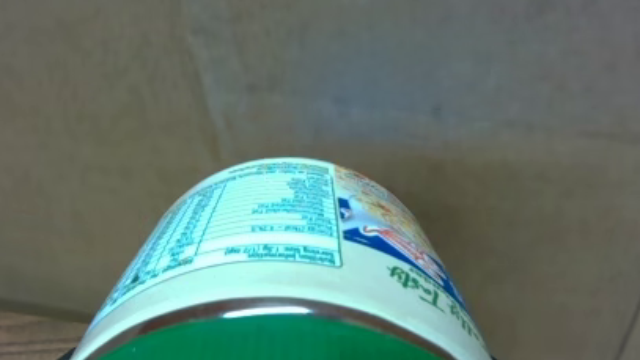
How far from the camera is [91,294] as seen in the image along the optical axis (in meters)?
0.26

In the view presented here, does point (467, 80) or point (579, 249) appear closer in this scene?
point (467, 80)

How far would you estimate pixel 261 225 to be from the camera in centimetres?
8.3

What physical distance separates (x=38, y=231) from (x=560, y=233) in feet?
0.74

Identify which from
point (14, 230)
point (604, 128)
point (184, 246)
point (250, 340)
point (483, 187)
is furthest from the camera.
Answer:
point (14, 230)

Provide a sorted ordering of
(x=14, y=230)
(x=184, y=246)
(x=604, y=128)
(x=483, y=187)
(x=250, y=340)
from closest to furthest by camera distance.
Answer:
(x=250, y=340)
(x=184, y=246)
(x=604, y=128)
(x=483, y=187)
(x=14, y=230)

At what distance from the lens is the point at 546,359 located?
21.0 centimetres

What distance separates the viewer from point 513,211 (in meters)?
0.17

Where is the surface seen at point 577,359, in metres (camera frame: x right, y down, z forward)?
(0.101, 0.071, 0.205)

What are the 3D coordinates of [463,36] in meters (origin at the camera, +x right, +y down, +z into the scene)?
(0.038, -0.039, 0.141)

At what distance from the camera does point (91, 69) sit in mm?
173

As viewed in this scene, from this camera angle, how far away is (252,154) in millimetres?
181

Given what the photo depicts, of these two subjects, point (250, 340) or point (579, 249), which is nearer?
point (250, 340)

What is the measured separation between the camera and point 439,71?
14.9 centimetres

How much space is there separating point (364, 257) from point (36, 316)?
27.1cm

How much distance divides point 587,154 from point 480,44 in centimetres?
4.7

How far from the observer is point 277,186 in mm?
98

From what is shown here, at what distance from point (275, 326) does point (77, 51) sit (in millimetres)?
147

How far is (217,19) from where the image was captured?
0.15 metres

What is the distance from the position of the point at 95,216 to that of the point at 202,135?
0.08 m

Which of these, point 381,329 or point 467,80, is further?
point 467,80

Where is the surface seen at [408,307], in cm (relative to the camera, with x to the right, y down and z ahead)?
(1.2, 1.8, 7.2)
